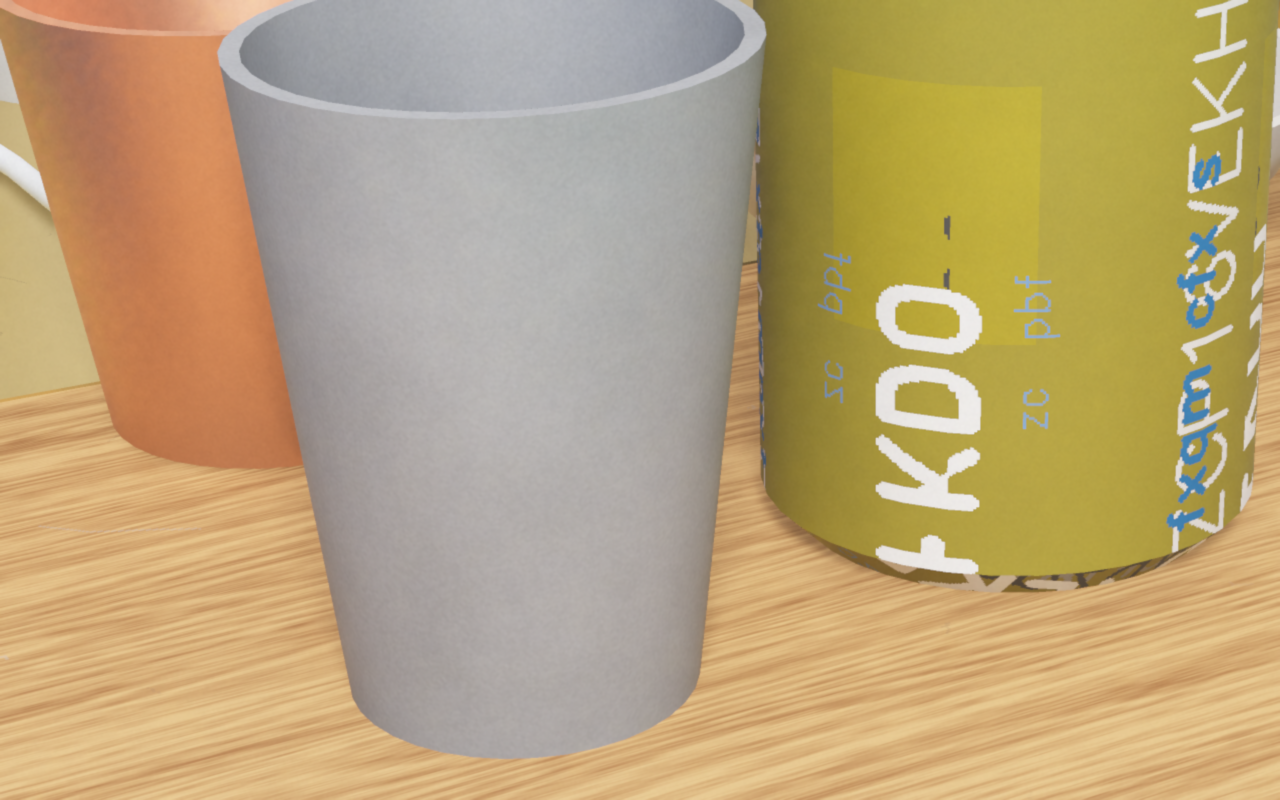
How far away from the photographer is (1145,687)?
17.58 inches

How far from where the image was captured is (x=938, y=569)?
1.548ft

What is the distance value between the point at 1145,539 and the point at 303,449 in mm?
137

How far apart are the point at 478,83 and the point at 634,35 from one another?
2.6 centimetres

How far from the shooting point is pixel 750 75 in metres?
0.41

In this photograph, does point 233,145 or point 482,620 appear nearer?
point 482,620

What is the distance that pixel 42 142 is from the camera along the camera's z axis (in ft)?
1.69

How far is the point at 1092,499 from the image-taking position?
0.47 meters

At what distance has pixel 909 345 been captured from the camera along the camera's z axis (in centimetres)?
45.9

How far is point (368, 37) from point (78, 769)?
0.12m

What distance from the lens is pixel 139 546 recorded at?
0.50 meters

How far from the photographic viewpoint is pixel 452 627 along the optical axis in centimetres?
42.3

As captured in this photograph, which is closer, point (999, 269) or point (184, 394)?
point (999, 269)

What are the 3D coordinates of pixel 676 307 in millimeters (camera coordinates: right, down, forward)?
(5, -13, 408)

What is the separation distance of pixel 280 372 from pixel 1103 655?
0.16m

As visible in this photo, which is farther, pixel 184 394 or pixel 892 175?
pixel 184 394

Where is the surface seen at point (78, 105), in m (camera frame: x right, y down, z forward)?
(-0.095, -0.050, 0.501)

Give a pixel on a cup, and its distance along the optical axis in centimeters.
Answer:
(506, 341), 39.9 centimeters
